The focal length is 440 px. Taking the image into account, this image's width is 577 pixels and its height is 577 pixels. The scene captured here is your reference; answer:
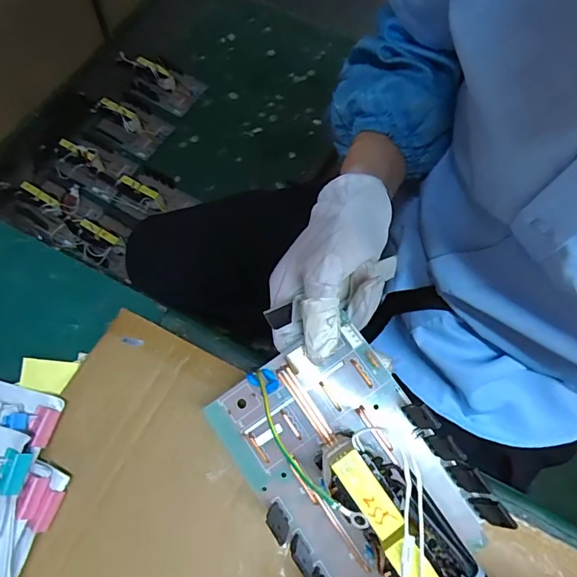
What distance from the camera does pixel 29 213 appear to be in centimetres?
96.9

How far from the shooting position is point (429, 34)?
34.0cm

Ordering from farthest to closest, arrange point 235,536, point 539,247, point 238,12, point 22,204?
point 238,12
point 22,204
point 235,536
point 539,247

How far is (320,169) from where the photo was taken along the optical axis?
3.351 feet

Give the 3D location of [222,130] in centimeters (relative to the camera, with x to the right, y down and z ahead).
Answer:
(-15.5, -37.3, 103.8)

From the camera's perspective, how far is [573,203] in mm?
214

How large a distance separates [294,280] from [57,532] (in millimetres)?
222

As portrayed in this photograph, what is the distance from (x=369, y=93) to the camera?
1.111 feet

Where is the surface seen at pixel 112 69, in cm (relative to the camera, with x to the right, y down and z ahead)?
(-41.7, -51.7, 103.9)

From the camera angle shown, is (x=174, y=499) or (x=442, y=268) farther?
(x=442, y=268)

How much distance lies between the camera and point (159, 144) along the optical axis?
103.1 centimetres

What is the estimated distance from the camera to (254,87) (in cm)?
108.4

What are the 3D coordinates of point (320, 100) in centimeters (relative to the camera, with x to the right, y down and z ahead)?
(7.7, -44.7, 104.4)

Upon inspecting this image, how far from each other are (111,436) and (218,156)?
82.0cm

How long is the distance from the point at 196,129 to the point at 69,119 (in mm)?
293

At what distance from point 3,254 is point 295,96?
84.5 cm

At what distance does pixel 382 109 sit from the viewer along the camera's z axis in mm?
340

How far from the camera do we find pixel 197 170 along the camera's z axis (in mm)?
997

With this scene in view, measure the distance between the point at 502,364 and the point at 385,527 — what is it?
20.5cm

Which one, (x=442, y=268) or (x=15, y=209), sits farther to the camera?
(x=15, y=209)

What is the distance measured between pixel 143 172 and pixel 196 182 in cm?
12.3

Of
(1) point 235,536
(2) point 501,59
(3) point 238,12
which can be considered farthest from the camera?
(3) point 238,12
